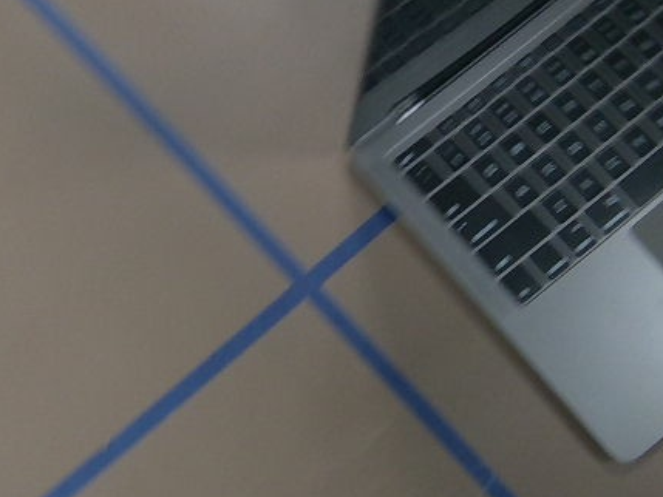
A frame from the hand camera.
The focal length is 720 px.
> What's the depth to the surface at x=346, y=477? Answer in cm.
Maybe 34.8 centimetres.
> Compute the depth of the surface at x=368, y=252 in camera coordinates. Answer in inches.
The camera is 14.7 inches from the surface at x=368, y=252.
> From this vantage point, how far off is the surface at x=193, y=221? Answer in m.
I'd say 0.376 metres.
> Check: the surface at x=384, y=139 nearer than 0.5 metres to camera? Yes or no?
yes
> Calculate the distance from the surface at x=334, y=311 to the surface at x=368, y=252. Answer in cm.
~3.5 centimetres
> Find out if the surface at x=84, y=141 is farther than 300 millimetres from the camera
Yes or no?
yes
